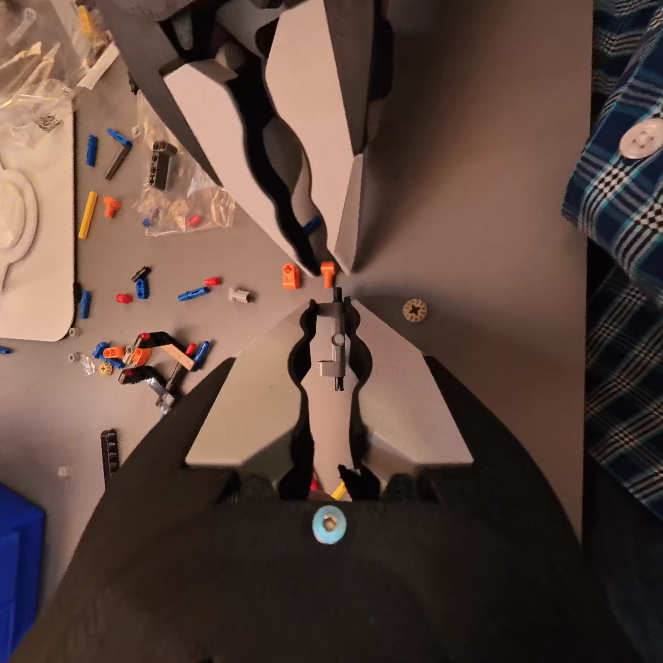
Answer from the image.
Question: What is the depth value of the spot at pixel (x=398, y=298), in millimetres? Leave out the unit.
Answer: 155

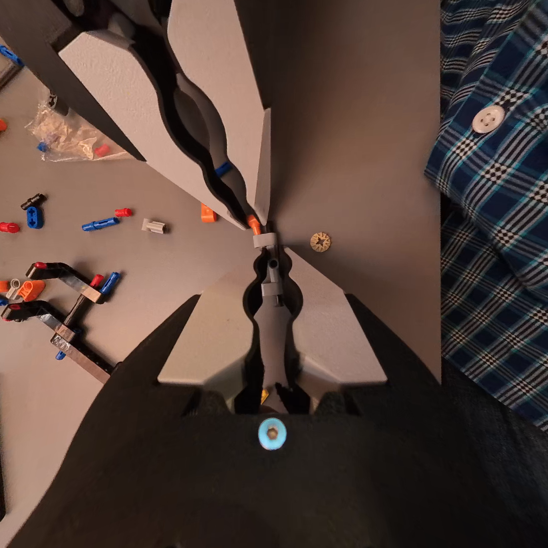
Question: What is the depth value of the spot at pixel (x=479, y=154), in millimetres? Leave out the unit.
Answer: 106

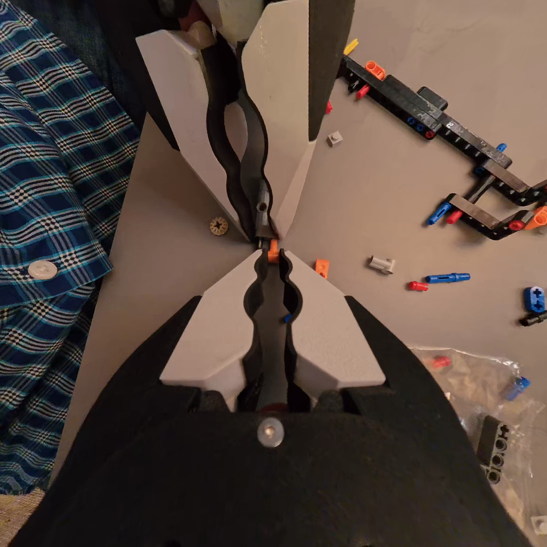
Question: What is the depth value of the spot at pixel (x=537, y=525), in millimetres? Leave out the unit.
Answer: 123

